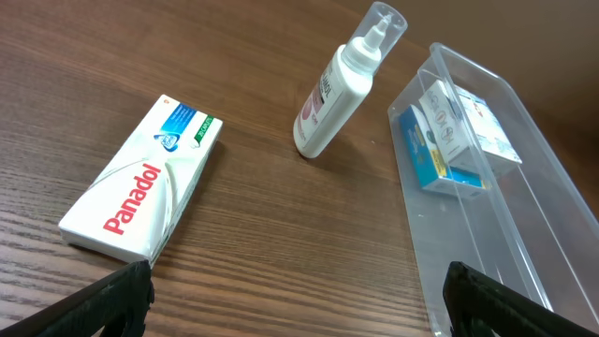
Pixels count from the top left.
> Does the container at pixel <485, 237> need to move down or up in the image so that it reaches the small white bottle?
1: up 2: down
1
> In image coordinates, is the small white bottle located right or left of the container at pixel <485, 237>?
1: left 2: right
1
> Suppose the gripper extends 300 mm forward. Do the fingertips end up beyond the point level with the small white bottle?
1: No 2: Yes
2
